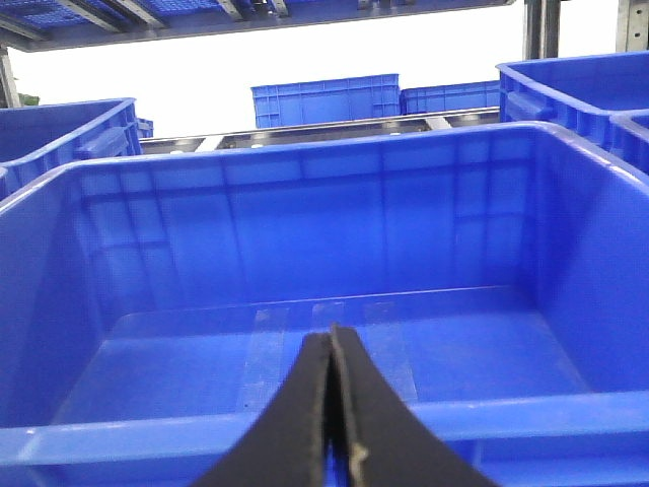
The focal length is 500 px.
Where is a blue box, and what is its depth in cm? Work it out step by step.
Position in the image: (370, 96)
Endpoints: (254, 108), (399, 94)
Size in the image = √((399 - 254)² + (108 - 94)²) = 146 px
True size ≈ 42.7 cm
Depth = focal length × true size / size in the image = 500 × 42.7 / 146 = 146.2 cm
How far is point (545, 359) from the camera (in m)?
0.399
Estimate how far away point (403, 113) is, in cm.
181.8
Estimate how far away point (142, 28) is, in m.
1.991
